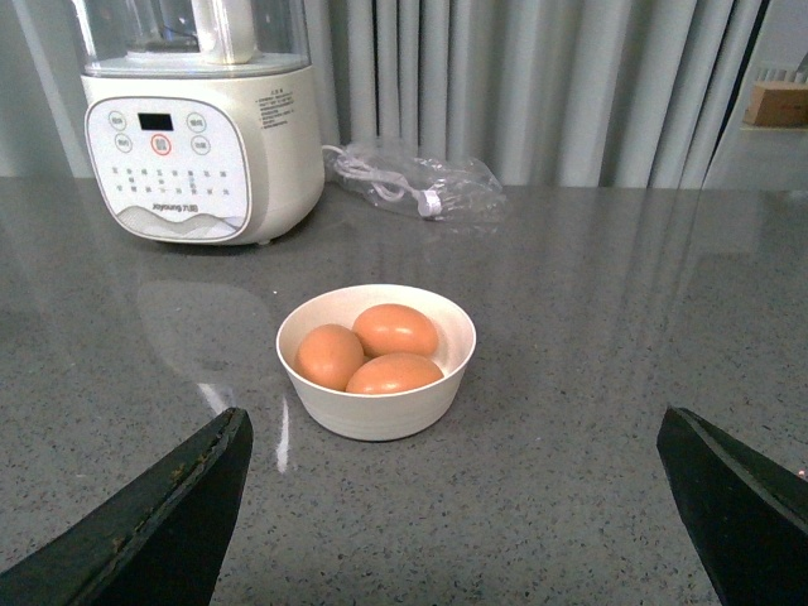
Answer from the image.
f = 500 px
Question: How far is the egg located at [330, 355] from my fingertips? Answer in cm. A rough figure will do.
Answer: Approximately 20 cm

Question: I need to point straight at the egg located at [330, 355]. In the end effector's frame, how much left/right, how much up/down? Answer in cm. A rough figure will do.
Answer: 5 cm to the left, then 10 cm down

